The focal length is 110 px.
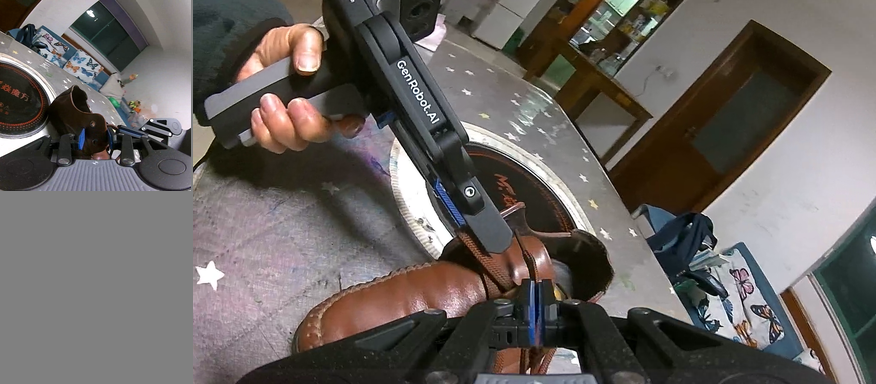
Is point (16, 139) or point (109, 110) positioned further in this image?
point (109, 110)

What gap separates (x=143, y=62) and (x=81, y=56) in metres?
1.87

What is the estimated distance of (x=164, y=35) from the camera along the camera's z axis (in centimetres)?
209.2

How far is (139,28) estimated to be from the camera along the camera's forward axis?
2520 millimetres

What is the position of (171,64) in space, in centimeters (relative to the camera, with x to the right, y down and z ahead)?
(182.2, -79.2, 207.9)

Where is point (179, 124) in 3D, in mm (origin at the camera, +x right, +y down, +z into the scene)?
(182, 59, 178)

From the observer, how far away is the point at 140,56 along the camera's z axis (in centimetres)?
294.6

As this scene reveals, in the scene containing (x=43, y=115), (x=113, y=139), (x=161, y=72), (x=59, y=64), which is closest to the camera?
(x=113, y=139)

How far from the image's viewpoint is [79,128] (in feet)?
0.54

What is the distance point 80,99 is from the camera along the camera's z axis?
25.4 cm

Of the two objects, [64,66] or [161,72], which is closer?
[64,66]

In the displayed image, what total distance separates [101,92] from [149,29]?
6.827 ft

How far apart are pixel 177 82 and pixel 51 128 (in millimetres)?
2475

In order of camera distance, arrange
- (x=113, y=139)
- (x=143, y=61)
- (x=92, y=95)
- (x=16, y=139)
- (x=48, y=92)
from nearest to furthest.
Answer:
(x=113, y=139) < (x=16, y=139) < (x=48, y=92) < (x=92, y=95) < (x=143, y=61)

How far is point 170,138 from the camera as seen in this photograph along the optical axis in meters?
0.16

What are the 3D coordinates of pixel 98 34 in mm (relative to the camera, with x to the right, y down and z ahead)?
(70, -1536, 2432)

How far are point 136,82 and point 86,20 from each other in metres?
1.97

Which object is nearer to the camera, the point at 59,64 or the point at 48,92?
the point at 48,92

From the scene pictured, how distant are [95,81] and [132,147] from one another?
214.0 cm

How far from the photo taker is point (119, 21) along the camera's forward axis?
7.563 feet

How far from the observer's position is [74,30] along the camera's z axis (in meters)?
2.12

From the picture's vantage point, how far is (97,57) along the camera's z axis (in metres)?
2.63

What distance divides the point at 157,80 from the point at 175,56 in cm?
86.5
